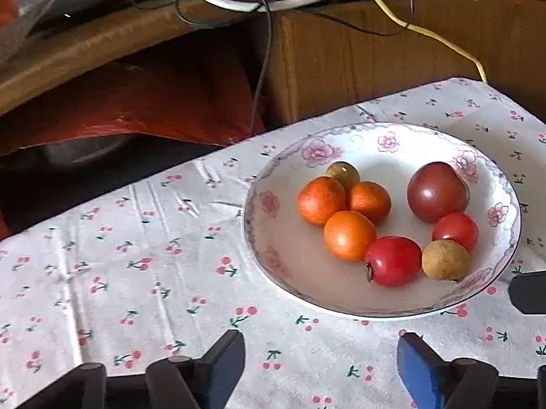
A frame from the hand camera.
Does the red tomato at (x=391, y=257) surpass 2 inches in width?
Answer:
No.
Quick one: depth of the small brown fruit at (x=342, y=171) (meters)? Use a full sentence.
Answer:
From where the picture was taken, the small brown fruit at (x=342, y=171) is about 0.288 meters away.
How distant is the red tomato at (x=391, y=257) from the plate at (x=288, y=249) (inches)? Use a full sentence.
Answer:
The vector from the plate at (x=288, y=249) to the red tomato at (x=391, y=257) has a length of 2.8 inches.
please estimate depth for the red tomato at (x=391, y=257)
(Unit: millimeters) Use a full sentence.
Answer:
Relative to the camera, the red tomato at (x=391, y=257) sits at a depth of 231 millimeters.
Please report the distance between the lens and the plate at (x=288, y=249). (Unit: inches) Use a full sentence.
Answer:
In this image, the depth of the plate at (x=288, y=249) is roughly 10.4 inches.
